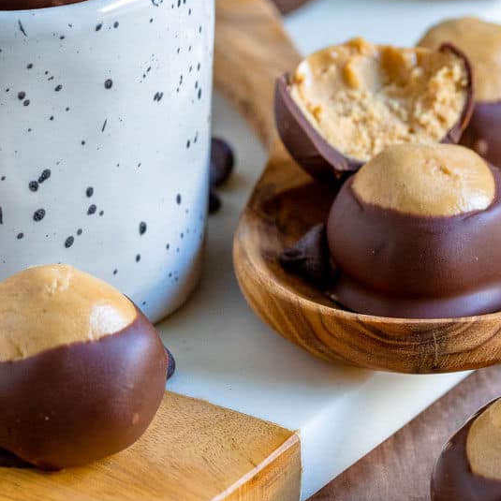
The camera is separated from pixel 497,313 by 35.7 cm.
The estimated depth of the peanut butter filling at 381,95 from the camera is 39.9 cm.
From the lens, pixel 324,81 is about 39.9 cm away.
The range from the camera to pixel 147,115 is 36.3 cm.
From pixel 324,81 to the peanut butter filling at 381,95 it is 1.0 cm.
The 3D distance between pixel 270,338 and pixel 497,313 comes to 3.8 cm.
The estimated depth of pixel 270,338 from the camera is 37.4 cm.
